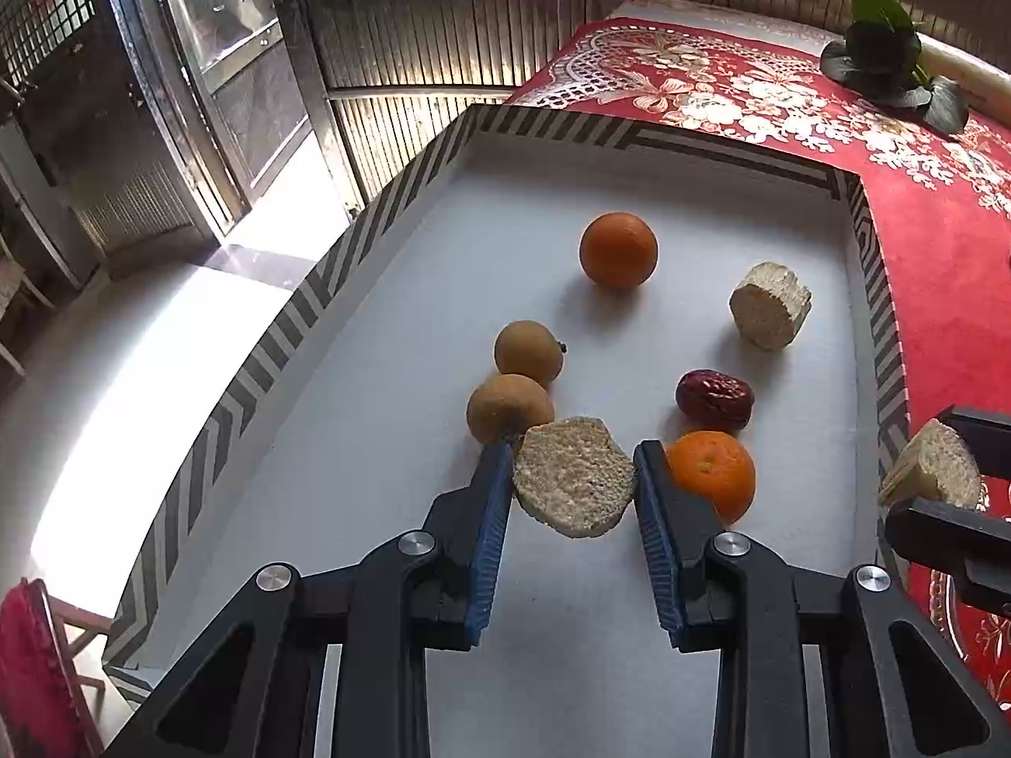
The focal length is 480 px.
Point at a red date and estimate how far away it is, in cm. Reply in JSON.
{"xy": [714, 398], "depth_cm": 15.6}
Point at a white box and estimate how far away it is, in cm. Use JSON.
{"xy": [390, 332], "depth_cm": 19.6}
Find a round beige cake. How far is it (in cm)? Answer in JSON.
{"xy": [574, 476], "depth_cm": 11.0}
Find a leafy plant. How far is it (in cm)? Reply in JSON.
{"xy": [884, 49], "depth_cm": 33.1}
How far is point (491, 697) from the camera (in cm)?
11.3
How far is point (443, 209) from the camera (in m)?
0.244
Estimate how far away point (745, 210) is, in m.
0.239
